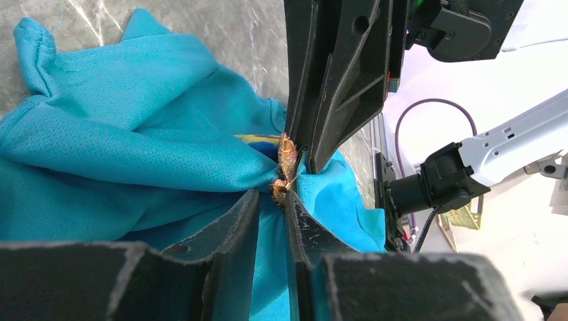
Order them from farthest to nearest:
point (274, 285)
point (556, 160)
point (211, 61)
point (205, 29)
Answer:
point (556, 160), point (205, 29), point (211, 61), point (274, 285)

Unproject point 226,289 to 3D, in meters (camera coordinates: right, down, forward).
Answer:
(-0.014, 0.032, 0.071)

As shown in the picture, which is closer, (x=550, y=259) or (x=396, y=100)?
(x=396, y=100)

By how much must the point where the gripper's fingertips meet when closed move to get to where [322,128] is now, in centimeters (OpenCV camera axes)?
(2.7, -3.5, 0.2)

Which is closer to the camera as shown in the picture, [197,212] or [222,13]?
[197,212]

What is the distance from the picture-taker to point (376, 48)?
0.173 meters

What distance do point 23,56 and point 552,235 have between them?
184.7cm

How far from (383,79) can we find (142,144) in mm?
145

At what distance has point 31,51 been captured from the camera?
14.2 centimetres

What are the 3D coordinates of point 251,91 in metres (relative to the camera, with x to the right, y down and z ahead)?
(-0.031, -0.069, 0.284)

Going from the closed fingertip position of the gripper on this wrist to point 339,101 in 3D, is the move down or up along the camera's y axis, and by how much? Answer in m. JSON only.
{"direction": "up", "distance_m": 0.051}

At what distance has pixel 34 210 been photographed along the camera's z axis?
0.381 ft

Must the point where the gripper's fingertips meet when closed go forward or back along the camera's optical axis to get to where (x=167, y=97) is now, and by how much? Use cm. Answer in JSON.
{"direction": "forward", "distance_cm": 4.2}

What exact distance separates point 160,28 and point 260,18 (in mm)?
193

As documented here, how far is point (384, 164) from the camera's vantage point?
0.559 metres

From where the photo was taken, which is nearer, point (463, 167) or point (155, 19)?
point (155, 19)

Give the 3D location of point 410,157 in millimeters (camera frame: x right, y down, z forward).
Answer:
(351, -13, 792)

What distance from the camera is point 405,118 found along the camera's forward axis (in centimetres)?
73.0

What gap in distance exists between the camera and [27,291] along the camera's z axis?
3.1cm

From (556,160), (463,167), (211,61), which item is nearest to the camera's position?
(211,61)

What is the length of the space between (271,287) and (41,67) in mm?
162

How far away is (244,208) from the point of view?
0.113 meters

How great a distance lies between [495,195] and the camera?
1209mm

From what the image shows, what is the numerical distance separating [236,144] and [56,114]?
0.079 m

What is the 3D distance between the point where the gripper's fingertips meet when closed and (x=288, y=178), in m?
0.013

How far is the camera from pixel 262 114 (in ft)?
0.948

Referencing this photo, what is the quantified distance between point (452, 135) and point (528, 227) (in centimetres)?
96.3
